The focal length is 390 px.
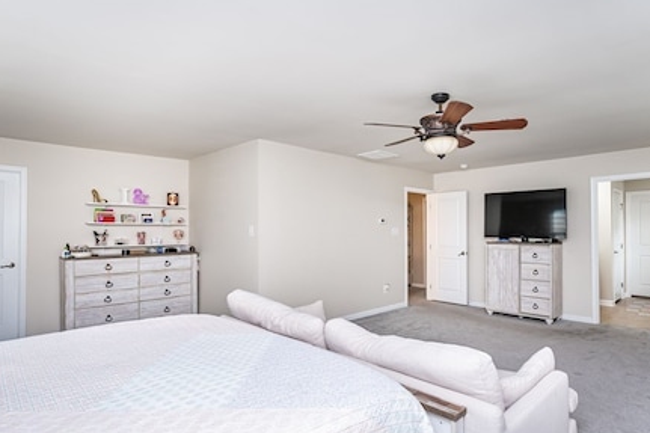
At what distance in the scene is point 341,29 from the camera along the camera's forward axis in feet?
6.93

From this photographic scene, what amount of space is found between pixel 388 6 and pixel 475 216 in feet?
16.7

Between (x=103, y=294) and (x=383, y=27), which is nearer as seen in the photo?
(x=383, y=27)

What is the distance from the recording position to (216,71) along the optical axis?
109 inches

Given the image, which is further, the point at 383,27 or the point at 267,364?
the point at 383,27

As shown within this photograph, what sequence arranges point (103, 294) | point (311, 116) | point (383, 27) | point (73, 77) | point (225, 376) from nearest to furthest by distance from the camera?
1. point (225, 376)
2. point (383, 27)
3. point (73, 77)
4. point (311, 116)
5. point (103, 294)

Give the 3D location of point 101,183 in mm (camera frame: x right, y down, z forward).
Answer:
(-2765, -406, 5359)

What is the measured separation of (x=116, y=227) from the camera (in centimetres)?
547

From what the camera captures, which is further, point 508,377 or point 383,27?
point 383,27

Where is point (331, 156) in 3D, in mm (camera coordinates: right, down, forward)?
(117, -804, 5350)

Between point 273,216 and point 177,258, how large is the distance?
157cm

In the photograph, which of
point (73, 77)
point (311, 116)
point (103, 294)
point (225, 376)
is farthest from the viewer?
point (103, 294)

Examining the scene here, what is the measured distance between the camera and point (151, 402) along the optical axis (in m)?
1.37

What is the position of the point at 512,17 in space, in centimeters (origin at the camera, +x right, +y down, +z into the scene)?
(94, -100, 190)

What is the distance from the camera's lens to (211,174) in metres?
5.46

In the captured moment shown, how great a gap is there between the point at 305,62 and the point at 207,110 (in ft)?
4.61

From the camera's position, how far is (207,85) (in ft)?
9.91

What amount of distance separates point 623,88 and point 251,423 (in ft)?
10.7

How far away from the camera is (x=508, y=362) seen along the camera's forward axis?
358cm

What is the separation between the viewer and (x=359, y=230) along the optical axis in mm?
5712

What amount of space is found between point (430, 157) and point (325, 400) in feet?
15.5

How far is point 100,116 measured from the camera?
387 cm

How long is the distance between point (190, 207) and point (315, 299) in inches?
91.9
